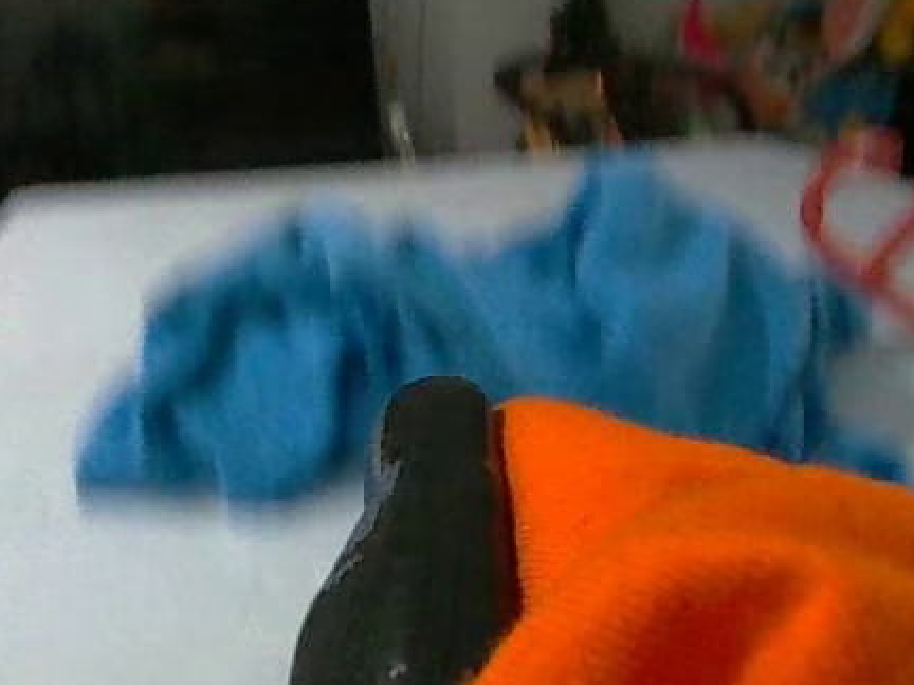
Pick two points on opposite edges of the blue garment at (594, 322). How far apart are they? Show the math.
Actual span ≈ 32.4 cm
Opposite edges: (143, 339), (862, 312)
Span in the image = sqrt((862 - 143)^2 + (339 - 312)^2) = 720 px
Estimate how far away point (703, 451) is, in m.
0.073
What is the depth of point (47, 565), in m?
0.309
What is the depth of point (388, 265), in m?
0.325
